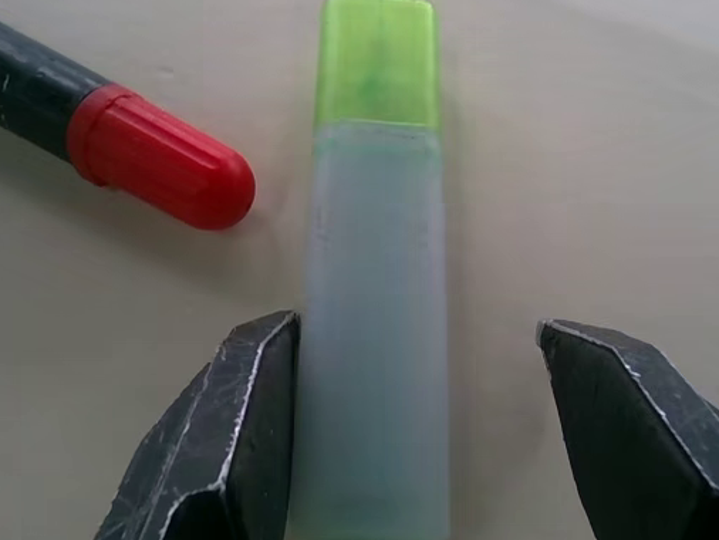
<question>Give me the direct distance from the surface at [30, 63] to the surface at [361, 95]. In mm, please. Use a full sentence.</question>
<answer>The actual distance between the surface at [30, 63] and the surface at [361, 95] is close to 60 mm.</answer>
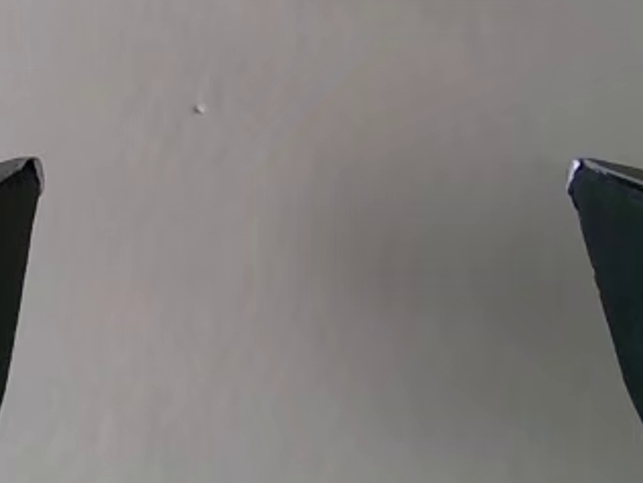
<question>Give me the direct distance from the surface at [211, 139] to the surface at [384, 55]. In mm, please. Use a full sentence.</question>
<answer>The actual distance between the surface at [211, 139] and the surface at [384, 55] is close to 33 mm.</answer>
